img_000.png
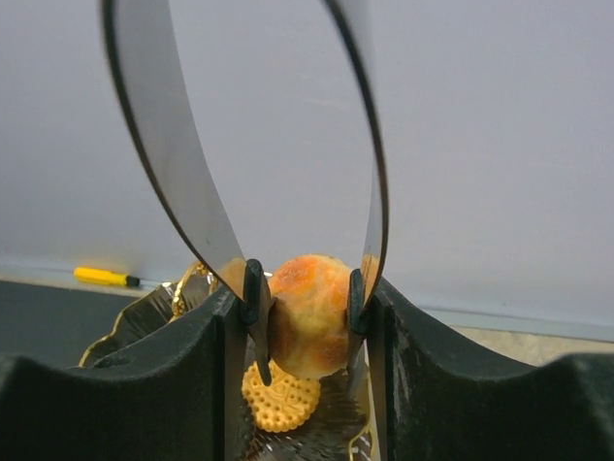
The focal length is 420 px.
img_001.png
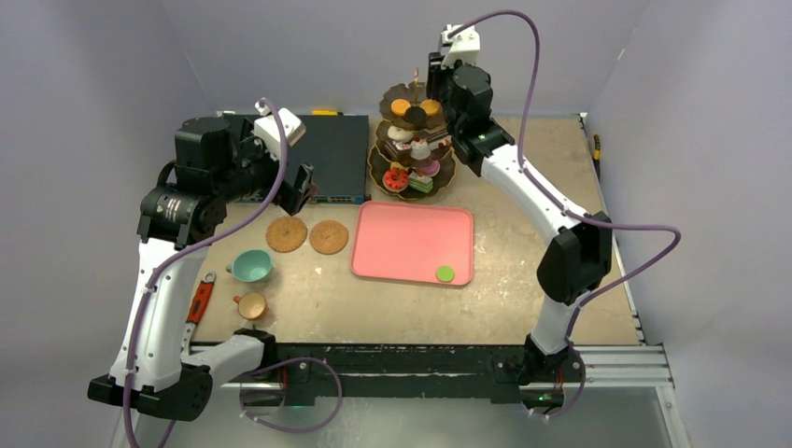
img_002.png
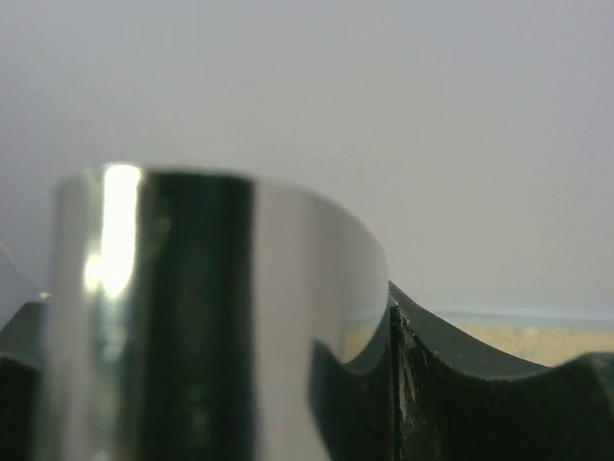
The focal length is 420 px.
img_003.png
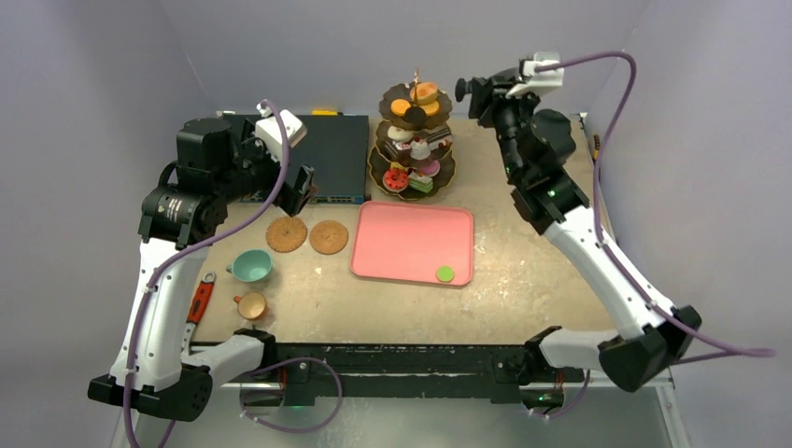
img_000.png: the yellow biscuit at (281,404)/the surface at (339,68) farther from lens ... The surface at (339,68).
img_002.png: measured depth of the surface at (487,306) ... 67.5 cm.
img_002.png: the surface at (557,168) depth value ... 51.3 cm.
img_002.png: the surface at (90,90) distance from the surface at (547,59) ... 56.3 cm.
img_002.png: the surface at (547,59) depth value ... 44.3 cm.
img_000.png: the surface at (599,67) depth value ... 33.2 cm.
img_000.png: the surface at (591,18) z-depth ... 30.9 cm.
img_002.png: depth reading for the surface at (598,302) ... 62.6 cm.
